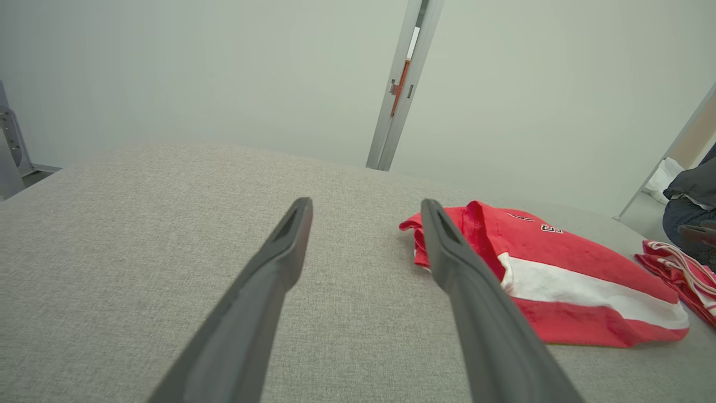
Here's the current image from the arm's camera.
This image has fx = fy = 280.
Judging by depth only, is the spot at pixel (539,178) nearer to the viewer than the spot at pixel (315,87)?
no
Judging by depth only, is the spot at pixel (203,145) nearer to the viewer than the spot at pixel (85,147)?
yes
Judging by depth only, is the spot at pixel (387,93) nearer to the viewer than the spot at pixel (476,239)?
no
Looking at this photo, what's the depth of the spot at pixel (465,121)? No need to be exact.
approximately 31 inches
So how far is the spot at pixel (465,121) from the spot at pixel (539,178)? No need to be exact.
approximately 14 inches
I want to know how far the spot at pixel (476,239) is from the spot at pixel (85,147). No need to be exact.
approximately 40 inches
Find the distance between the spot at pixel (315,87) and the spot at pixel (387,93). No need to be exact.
approximately 8 inches
